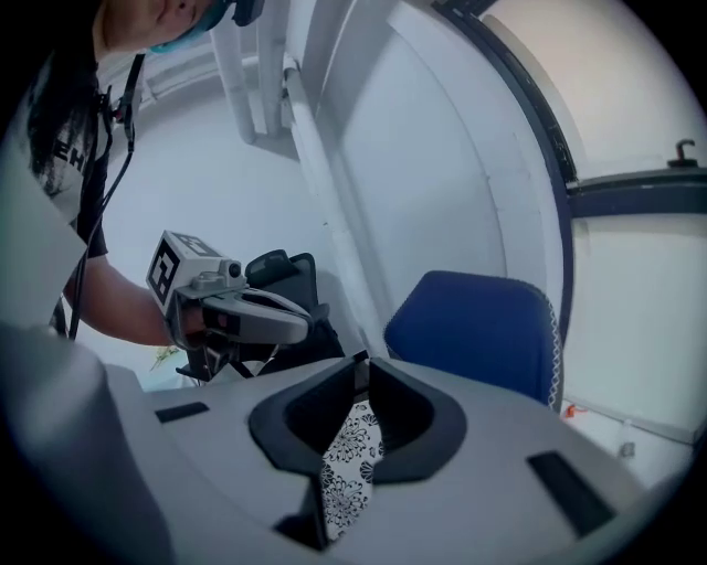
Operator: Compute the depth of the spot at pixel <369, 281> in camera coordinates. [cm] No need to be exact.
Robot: Approx. 103 centimetres
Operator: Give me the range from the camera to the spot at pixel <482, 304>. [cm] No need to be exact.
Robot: Approx. 24 centimetres
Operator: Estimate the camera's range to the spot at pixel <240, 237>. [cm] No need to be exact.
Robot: Approx. 102 centimetres
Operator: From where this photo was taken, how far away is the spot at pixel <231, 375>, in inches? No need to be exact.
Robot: Approx. 27 inches
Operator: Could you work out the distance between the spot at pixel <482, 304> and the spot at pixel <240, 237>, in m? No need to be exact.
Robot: Approx. 1.33 metres
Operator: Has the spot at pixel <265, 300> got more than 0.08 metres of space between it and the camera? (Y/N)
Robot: Y
